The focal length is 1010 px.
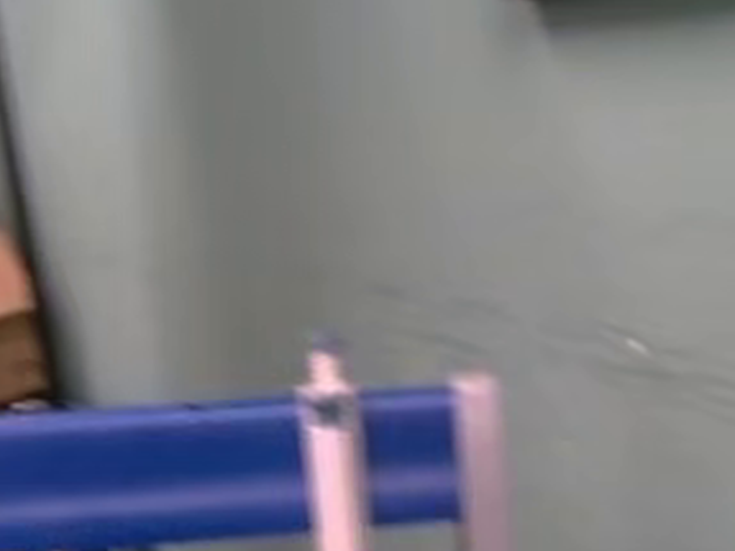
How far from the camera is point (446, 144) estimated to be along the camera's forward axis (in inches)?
39.38

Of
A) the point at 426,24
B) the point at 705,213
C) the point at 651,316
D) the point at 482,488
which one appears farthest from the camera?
the point at 426,24

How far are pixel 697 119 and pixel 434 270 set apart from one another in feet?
1.17

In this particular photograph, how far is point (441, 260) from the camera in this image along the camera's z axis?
1.03 meters

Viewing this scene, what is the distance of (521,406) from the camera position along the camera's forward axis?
3.194 ft

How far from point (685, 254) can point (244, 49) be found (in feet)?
2.15

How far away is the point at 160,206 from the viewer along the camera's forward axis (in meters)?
1.51

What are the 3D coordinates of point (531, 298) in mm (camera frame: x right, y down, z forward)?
(153, 21, 937)

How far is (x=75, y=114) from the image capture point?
167.3 centimetres

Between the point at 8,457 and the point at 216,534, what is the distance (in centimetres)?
10.4

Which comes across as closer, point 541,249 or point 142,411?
point 142,411

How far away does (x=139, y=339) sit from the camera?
1650mm

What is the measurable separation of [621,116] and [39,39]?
116.2 centimetres

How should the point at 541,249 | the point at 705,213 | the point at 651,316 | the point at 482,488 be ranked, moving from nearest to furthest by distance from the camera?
the point at 482,488 → the point at 705,213 → the point at 651,316 → the point at 541,249

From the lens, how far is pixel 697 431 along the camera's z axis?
2.642 feet

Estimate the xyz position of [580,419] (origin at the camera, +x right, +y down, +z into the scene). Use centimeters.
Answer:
(19.6, 13.2, 91.1)

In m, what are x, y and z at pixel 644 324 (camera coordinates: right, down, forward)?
(0.234, 0.040, 0.835)

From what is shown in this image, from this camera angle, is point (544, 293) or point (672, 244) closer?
point (672, 244)

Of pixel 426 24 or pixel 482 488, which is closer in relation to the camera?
pixel 482 488

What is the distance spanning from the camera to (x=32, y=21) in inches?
68.18

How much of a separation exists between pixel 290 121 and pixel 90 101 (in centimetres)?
52.8

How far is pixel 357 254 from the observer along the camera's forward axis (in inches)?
45.12

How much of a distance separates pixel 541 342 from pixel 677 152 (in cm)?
23.5
